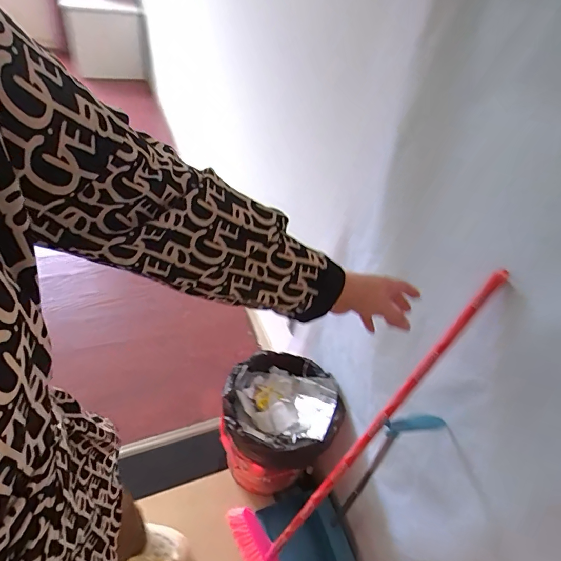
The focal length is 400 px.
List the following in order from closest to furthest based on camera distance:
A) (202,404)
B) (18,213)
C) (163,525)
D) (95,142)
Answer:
(18,213) → (95,142) → (163,525) → (202,404)

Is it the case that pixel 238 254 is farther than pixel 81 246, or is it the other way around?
pixel 238 254

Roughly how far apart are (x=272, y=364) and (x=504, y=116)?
892 millimetres

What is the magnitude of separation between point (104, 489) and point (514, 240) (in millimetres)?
817

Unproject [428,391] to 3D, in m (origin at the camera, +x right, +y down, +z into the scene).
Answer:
(0.289, 0.216, 0.775)

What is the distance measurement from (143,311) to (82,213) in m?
1.493

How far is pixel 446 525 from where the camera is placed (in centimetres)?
77.9

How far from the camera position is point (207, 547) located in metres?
1.135

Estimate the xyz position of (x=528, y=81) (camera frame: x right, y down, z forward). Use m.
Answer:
(0.298, -0.239, 0.478)

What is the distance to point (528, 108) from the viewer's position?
0.537 m

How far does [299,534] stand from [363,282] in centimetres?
101.1

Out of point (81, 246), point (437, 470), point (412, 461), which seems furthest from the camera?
point (412, 461)

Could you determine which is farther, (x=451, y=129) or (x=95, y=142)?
(x=451, y=129)

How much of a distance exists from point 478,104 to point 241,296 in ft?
1.491

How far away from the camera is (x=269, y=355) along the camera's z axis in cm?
121.5

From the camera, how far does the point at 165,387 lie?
1.668 metres

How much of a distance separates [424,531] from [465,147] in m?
0.783

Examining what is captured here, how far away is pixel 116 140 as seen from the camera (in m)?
0.293

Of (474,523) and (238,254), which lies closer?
(238,254)

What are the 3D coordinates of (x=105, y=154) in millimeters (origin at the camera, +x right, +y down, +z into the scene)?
(-126, -91, 287)

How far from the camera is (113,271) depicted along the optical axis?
1706mm

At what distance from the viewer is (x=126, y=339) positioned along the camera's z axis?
169.3cm

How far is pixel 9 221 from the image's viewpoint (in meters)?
0.241
